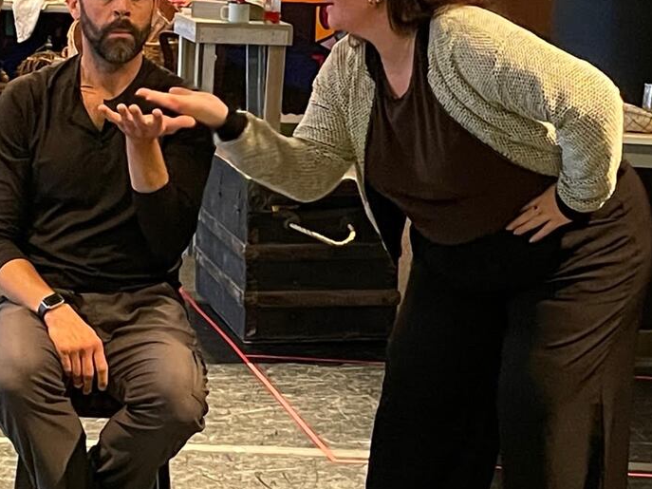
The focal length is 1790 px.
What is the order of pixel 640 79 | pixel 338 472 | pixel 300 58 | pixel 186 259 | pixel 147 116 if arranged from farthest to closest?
pixel 300 58 → pixel 186 259 → pixel 640 79 → pixel 338 472 → pixel 147 116

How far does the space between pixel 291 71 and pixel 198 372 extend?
7134 mm

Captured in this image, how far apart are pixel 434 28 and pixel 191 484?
1471 millimetres

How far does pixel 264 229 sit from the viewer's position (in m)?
5.32

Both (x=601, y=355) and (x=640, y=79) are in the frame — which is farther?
(x=640, y=79)

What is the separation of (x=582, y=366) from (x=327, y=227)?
2181 millimetres

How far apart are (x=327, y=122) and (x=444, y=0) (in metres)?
0.34

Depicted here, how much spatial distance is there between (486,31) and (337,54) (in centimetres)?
33

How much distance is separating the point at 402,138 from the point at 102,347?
66cm

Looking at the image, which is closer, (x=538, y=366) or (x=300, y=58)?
(x=538, y=366)

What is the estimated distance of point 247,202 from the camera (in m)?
5.33

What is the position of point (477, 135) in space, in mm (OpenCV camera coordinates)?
(264, -190, 3118)

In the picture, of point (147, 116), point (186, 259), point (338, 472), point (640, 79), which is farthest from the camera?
point (186, 259)

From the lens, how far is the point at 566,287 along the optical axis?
3.27 meters

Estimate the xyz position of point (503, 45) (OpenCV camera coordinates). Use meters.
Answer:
(0.30, -0.34, 3.06)

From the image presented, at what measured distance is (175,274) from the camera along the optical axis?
3518mm

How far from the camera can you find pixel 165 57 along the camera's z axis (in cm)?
836

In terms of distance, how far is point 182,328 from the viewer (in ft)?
11.0

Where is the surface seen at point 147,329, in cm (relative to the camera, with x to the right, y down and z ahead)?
(-33, 16, 331)

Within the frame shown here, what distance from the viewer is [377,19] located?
3108 mm

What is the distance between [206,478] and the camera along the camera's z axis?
13.7 ft

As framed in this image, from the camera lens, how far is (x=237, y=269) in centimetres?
544
